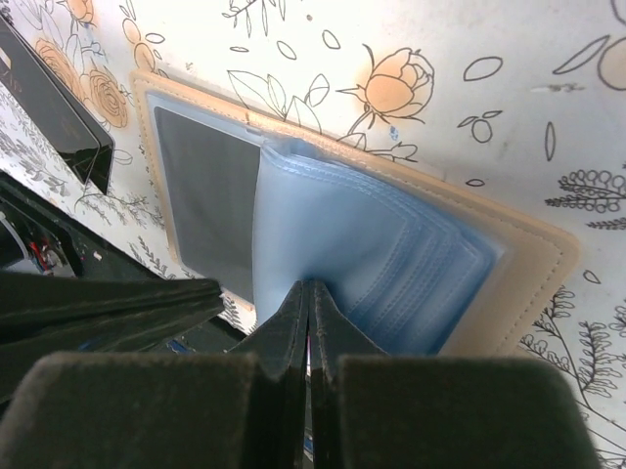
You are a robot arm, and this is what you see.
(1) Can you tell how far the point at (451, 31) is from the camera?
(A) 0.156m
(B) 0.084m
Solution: B
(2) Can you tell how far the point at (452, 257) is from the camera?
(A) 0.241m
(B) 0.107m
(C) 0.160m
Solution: B
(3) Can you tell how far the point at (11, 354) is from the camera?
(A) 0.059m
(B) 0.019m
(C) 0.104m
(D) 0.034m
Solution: C
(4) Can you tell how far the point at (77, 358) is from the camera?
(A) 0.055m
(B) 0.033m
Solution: B
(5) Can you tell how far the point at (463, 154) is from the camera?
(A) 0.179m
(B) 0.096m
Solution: B
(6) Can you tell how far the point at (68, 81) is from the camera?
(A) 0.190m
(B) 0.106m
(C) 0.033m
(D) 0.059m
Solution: A
